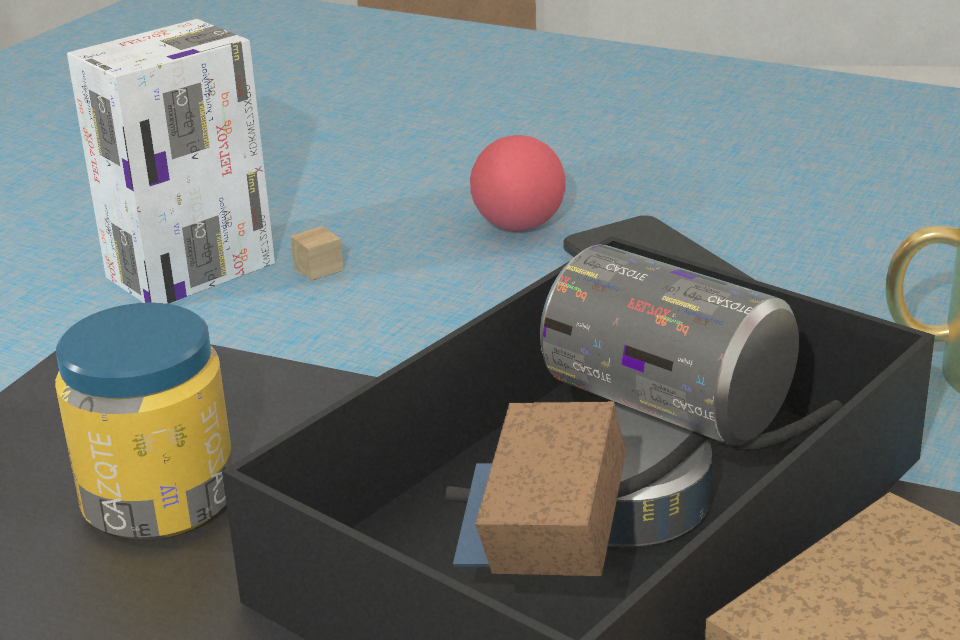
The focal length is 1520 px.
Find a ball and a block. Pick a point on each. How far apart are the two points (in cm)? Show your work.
Ball: pixel (517, 183), depth ≈ 102.6 cm
Block: pixel (317, 253), depth ≈ 100.6 cm
Gap across the image ≈ 14.1 cm
Depth gap = 102.6 - 100.6 = 2.0 cm
Distance = sqrt(gap across the image^2 + depth gap^2) = sqrt(14.1^2 + 2.0^2) = 14.2 cm
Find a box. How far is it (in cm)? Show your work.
Location: (174, 159)
Edges: (155, 30), (200, 291)
Size in the image = sqrt((200 - 155)^2 + (291 - 30)^2) = 265 px
Physical size ≈ 17.1 cm
Depth = focal length * physical size / size in the image = 1520 * 17.1 / 265 = 98.1 cm
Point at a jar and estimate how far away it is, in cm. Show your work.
Location: (144, 419)
Edges: (126, 305), (164, 537)
Size in the image = sqrt((164 - 126)^2 + (537 - 305)^2) = 235 px
Physical size ≈ 11.9 cm
Depth = focal length * physical size / size in the image = 1520 * 11.9 / 235 = 77.0 cm
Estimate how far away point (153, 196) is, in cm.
95.5
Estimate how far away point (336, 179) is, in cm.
116.2
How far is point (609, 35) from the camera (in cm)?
318.4
